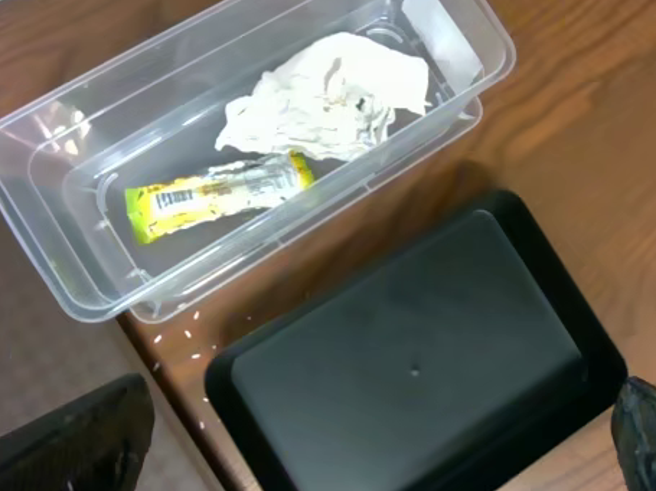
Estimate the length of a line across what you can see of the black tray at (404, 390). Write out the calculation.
True span ≈ 28.1 cm
Edge pixels: (258, 480), (577, 289)
Apparent span = √((577 - 258)² + (480 - 289)²) = 372 px
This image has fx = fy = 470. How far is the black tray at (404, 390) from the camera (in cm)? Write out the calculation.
Depth = focal length × true span / apparent span = 470 × 28.1 / 372 = 35.5 cm
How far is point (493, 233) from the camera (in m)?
0.39
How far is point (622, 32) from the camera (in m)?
0.43
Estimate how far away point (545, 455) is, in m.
0.36
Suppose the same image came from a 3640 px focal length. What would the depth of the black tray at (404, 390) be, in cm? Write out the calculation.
Depth = focal length × true span / apparent span = 3640 × 28.1 / 372 = 275.0 cm
